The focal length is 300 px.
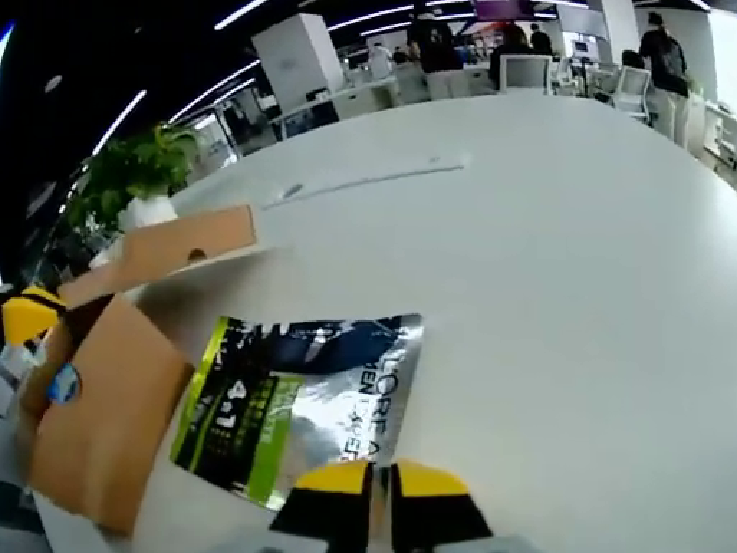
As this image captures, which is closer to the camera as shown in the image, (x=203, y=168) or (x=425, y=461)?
(x=425, y=461)

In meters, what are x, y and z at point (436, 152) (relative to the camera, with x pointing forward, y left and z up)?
(0.387, -0.090, 0.173)

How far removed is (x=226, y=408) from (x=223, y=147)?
21.251ft

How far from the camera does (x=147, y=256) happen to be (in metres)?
0.172

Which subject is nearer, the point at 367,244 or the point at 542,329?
the point at 542,329

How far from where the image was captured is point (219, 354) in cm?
20.0

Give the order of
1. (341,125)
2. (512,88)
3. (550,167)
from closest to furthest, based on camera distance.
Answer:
(550,167) < (341,125) < (512,88)

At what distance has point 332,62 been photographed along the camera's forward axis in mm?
4513

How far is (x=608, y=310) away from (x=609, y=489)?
10.0cm

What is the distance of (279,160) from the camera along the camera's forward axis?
703mm

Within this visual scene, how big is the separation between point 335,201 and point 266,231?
91mm

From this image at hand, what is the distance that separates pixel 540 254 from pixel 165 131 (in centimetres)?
76.1

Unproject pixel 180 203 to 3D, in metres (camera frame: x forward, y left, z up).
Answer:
(0.907, 0.664, 0.283)

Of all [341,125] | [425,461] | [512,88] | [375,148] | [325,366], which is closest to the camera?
[425,461]

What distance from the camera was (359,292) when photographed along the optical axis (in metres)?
0.210

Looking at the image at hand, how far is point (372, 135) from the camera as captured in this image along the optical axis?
574 mm

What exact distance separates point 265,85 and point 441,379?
6.306 m

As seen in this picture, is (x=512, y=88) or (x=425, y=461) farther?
(x=512, y=88)

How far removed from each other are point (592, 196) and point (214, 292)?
38.2cm

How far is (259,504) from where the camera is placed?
0.112 meters

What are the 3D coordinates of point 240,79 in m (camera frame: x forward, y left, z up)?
(4.759, 2.551, 4.056)

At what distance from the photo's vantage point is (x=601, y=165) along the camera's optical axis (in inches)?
10.21

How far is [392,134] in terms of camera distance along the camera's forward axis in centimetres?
53.8
